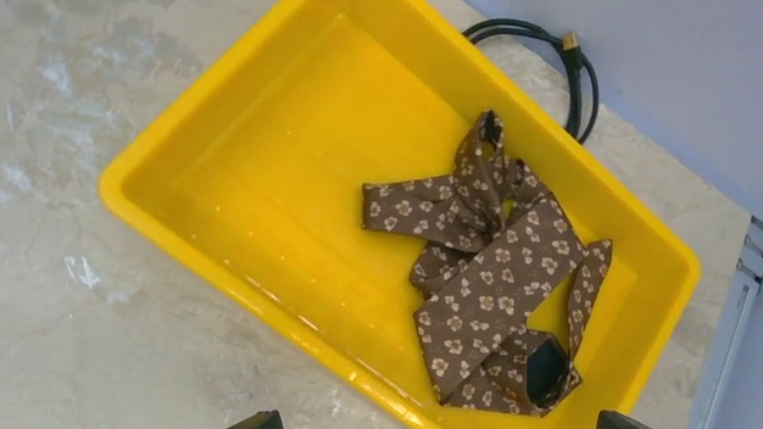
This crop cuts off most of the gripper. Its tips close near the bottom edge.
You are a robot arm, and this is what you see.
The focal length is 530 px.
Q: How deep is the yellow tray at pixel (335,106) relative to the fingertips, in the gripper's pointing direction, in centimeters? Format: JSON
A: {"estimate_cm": 31.1}
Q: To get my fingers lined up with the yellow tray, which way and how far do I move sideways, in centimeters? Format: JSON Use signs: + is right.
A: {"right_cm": -7.9}
